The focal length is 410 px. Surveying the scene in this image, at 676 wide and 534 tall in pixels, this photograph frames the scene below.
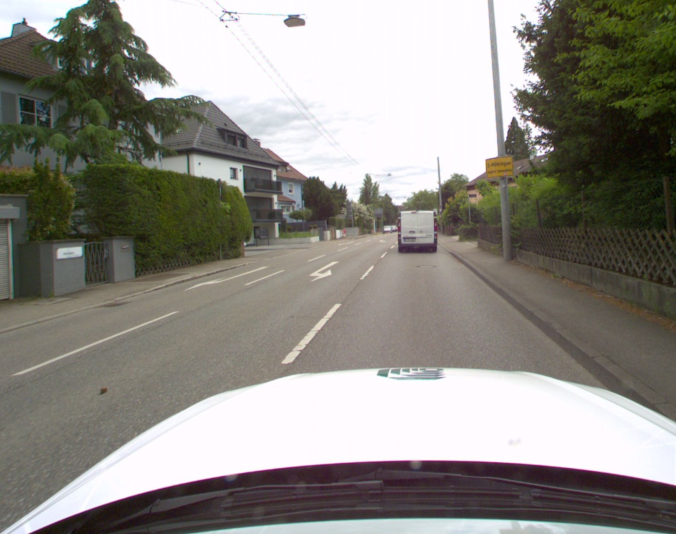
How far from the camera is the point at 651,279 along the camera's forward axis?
4.92 metres

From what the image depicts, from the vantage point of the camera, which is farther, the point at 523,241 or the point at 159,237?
the point at 159,237

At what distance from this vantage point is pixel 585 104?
5366 mm

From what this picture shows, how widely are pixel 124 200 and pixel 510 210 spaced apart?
13.0 metres

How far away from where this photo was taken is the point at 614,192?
6.14 metres

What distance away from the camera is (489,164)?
11.7 meters

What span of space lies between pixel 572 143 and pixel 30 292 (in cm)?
1323

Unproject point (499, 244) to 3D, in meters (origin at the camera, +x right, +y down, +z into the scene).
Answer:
(5.65, -0.75, 13.43)

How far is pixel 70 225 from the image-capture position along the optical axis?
12.7 m

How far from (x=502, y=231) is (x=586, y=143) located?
27.6ft

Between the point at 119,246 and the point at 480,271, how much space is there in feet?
36.1

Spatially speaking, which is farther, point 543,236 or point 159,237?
point 159,237

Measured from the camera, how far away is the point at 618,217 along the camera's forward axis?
20.2 ft

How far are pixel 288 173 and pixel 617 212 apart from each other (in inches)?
1939

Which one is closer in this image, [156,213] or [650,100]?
[650,100]

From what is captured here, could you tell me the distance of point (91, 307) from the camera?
1032 centimetres

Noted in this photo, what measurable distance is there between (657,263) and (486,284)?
3.83 meters

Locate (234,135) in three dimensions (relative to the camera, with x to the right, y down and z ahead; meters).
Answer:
(-8.60, -11.27, 35.78)

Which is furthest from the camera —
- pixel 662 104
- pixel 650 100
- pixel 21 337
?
pixel 21 337

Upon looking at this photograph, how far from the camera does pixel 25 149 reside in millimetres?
18023

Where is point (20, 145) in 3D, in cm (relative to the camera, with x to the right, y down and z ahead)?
(-1250, -495, 1825)

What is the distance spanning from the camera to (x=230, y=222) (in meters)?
20.1

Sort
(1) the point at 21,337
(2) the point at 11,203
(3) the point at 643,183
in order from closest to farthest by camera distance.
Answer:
(3) the point at 643,183
(1) the point at 21,337
(2) the point at 11,203
